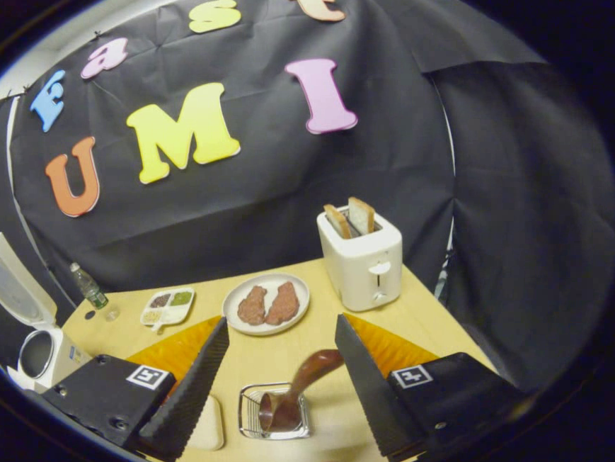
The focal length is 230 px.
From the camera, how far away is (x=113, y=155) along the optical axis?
0.530 metres

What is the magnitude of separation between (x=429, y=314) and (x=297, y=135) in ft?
2.104

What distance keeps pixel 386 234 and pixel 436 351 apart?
0.255 m

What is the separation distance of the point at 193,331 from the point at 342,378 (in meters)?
0.290

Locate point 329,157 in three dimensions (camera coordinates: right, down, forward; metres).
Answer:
(0.074, -0.262, 0.690)

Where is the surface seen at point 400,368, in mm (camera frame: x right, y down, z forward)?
(44, 68, 76)

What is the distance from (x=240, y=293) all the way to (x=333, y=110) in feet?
2.207

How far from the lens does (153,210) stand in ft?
2.075

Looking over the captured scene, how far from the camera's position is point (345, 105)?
2.088ft

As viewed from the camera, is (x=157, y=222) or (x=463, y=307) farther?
(x=463, y=307)

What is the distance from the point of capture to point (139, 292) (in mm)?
591

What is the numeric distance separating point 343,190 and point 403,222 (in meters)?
0.273

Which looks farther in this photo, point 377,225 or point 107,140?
point 107,140

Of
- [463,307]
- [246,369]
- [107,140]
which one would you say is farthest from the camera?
[463,307]

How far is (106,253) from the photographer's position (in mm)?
615

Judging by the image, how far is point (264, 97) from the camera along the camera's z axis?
0.598 metres

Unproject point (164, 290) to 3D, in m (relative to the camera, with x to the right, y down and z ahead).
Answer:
(-0.431, 0.210, 0.577)

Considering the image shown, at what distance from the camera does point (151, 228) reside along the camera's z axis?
25.31 inches

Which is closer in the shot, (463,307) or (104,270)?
(104,270)

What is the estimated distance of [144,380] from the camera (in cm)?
4.9

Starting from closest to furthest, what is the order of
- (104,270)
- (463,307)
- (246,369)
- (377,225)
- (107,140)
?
(246,369) < (377,225) < (107,140) < (104,270) < (463,307)

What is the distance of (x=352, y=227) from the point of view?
1.607 feet

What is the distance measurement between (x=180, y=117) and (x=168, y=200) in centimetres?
31.9
